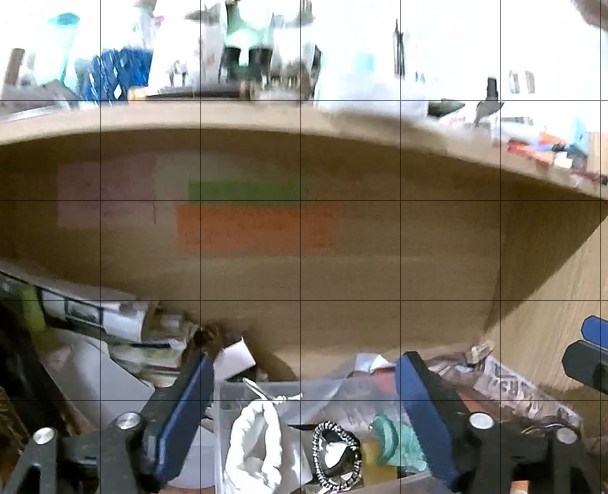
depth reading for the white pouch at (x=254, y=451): 21 centimetres
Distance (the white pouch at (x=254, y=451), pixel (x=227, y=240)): 26 centimetres
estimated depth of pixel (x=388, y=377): 37 centimetres
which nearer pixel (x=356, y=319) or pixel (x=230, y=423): pixel (x=230, y=423)
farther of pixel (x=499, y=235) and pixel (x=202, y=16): pixel (x=499, y=235)
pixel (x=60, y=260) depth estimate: 35 centimetres
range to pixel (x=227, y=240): 40 centimetres
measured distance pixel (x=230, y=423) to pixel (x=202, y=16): 40 centimetres
